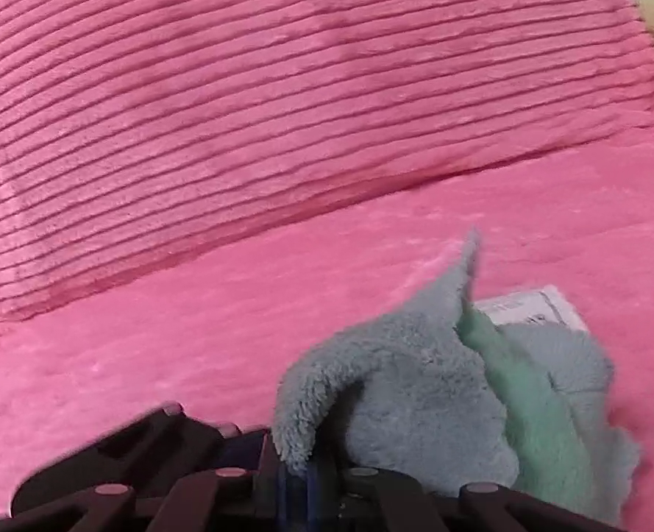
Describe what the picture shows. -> A black gripper at the bottom is grasping fuzzy grey and green fabric with a white label, over a pink blanket that has a ribbed section at the top.
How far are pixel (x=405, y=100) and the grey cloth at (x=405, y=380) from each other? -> Roughly 43.7 cm
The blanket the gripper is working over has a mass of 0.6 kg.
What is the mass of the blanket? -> The blanket's mass is 0.6 kg.
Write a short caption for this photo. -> A black gripper holds soft fabric above a plush pink blanket.
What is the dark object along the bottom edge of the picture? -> It is a black mechanical gripper.
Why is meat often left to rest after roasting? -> Resting lets the juices settle back through the meat so it stays moist when carved.
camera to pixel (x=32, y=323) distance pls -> Roughly 52.9 cm
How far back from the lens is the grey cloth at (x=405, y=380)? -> Roughly 11.8 cm
